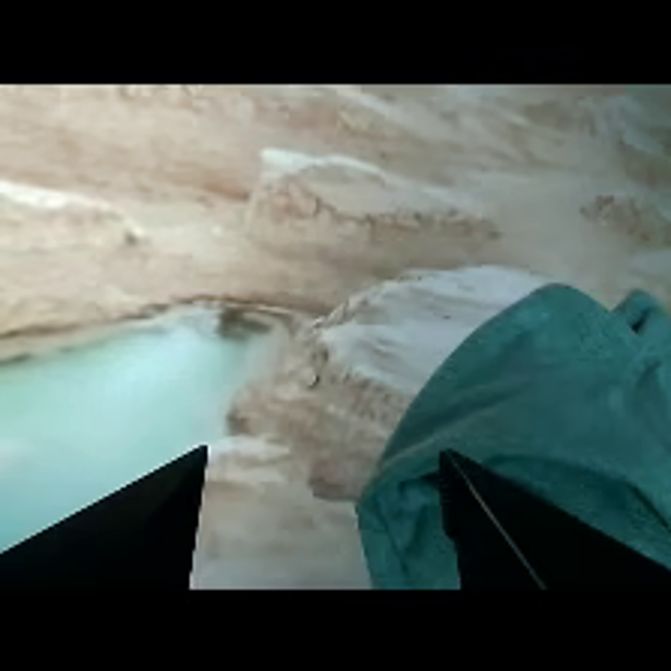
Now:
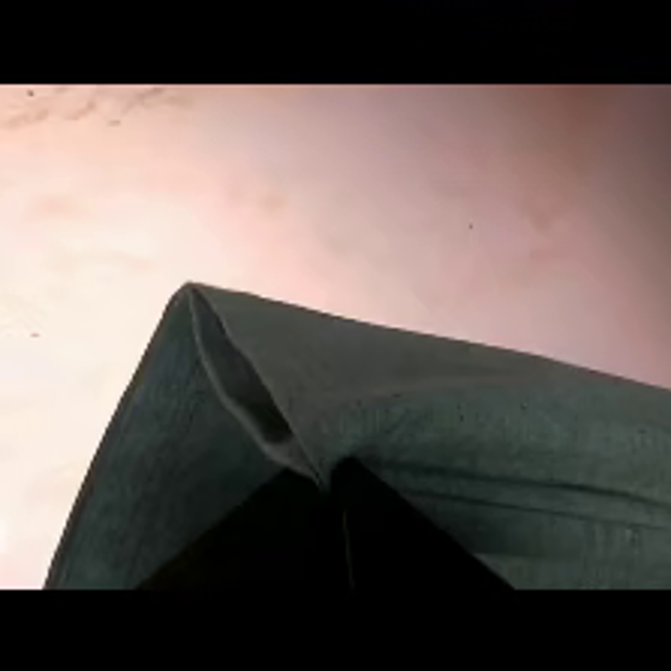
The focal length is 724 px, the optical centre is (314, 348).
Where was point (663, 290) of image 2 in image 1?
out of view
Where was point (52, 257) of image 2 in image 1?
out of view
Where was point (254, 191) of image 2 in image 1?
out of view
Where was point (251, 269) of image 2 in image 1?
out of view
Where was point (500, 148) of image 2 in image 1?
out of view
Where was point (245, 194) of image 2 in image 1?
out of view
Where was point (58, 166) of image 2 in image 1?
out of view
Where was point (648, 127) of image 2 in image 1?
out of view
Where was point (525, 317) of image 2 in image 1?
out of view
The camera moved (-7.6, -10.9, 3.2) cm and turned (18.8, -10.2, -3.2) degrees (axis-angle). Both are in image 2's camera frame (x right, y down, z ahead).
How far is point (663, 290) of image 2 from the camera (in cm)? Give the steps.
In image 1: out of view, so can't triangulate
Depth by eye ≈ 36.9 cm
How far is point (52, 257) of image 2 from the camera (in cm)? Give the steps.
In image 1: out of view, so can't triangulate
Depth by eye ≈ 28.1 cm
